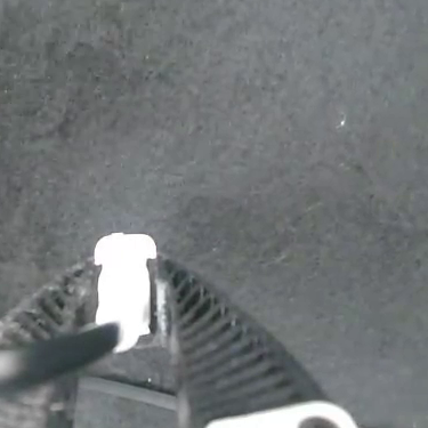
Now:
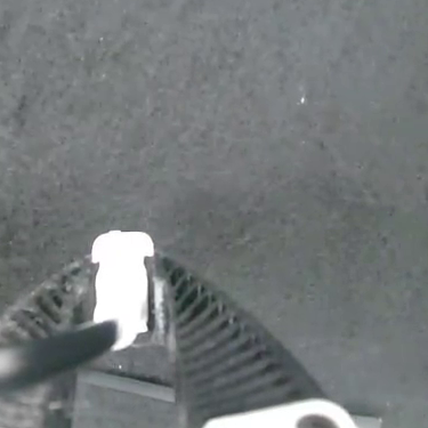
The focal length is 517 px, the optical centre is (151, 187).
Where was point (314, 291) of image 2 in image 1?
[346, 312]
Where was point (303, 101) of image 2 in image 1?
[343, 124]
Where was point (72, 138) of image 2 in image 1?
[114, 153]
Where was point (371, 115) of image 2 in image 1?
[410, 140]
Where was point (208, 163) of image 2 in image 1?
[246, 182]
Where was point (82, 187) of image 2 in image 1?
[121, 202]
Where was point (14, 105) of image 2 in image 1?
[58, 119]
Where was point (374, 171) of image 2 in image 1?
[411, 195]
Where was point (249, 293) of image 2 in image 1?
[281, 312]
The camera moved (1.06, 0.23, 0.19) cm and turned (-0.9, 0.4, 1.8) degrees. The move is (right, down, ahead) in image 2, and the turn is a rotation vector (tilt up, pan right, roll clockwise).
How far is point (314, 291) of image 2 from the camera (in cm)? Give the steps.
Match in image 1: (346, 312)
Lens distortion: small
Without the rotation = (346, 312) rotated by (0.9, -0.4, -1.8) degrees = (345, 297)
Shift in x = 345 - 314 = 31 px
Pixels from centre = 345 - 151 = 194 px
Depth = (focal length * move right - pixels from centre * move ahead) / shift = (517 * 1.06 - 194 * 0.19) / 31 = (548.02 - 36.86) / 31 = 511.16 / 31 = 16.5 cm
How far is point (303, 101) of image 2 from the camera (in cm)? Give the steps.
Match in image 1: (343, 124)
Lens distortion: small
Without the rotation = (343, 124) rotated by (0.9, -0.4, -1.8) degrees = (337, 110)
Shift in x = 337 - 303 = 34 px
Pixels from centre = 337 - 151 = 186 px
Depth = (focal length * move right - pixels from centre * move ahead) / shift = (517 * 1.06 - 186 * 0.19) / 34 = (548.02 - 35.34) / 34 = 512.68 / 34 = 15.1 cm
